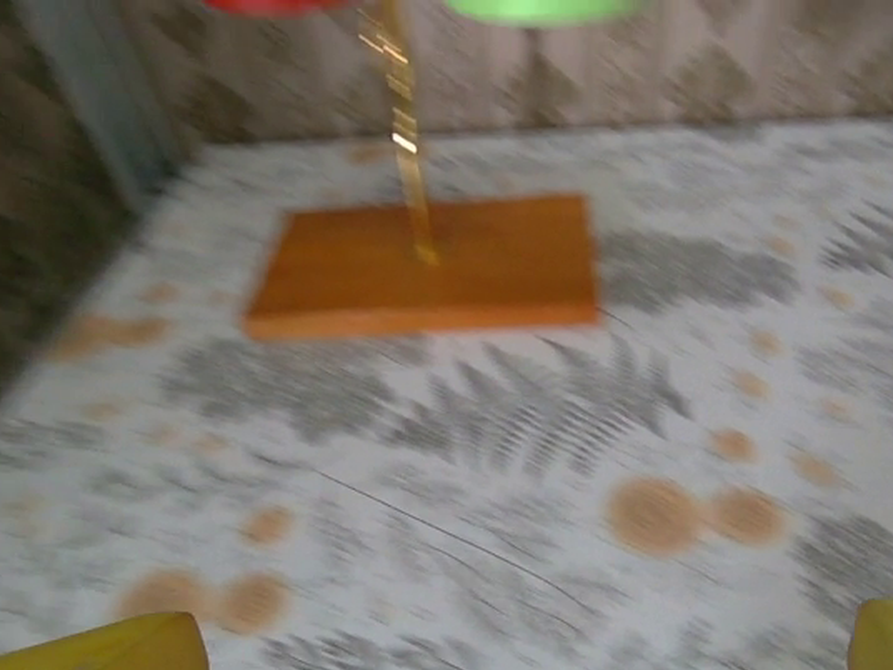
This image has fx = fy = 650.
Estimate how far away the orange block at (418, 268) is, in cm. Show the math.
Actual size ≈ 20.4 cm
Opposite edges: (266, 277), (593, 258)
Size in pixels = √((593 − 266)² + (277 − 258)²) = 328 px
Depth = focal length × actual size ÷ size in pixels = 650 × 20.4 ÷ 328 = 40.4 cm
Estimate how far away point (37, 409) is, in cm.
36.4
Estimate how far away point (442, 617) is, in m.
0.263
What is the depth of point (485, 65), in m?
0.531
